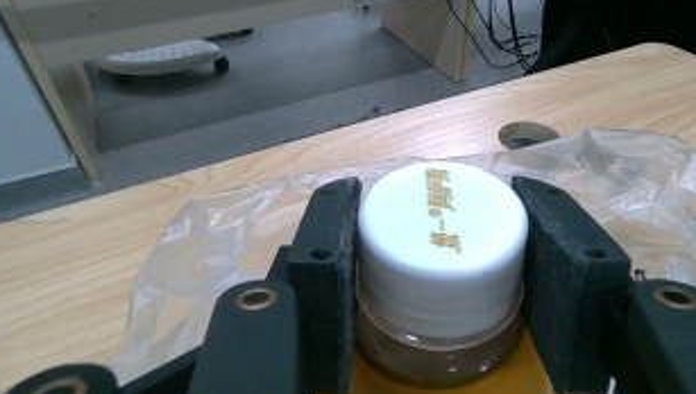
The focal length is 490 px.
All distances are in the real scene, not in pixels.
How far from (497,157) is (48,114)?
1.27m

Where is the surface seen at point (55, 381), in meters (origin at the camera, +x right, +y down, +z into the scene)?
(-0.034, 0.021, 0.059)

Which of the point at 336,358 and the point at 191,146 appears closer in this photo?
the point at 336,358

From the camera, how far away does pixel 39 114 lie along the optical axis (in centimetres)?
121.5

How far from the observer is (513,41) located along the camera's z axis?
5.656ft

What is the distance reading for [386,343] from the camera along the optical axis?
80 millimetres

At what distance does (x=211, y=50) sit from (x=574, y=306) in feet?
5.97

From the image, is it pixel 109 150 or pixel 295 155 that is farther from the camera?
pixel 109 150

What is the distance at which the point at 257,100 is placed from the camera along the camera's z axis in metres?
1.66

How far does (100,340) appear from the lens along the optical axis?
0.27m

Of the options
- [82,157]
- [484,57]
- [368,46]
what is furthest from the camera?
[368,46]

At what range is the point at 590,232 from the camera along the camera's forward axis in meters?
0.08

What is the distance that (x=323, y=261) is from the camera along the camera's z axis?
2.81 inches

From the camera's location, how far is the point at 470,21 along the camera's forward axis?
1573mm

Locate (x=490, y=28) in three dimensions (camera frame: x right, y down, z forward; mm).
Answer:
(501, -592, 1680)

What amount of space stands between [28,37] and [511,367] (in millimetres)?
1335

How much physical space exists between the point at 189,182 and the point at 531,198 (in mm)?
315

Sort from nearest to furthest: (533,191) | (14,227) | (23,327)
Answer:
(533,191) < (23,327) < (14,227)

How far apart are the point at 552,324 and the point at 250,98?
167.4 centimetres

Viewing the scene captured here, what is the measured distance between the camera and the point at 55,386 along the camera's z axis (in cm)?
5.9

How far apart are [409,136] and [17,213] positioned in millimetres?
1214

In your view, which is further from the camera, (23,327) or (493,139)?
(493,139)

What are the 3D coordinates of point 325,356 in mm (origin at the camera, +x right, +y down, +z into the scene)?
(-3, 24, 76)
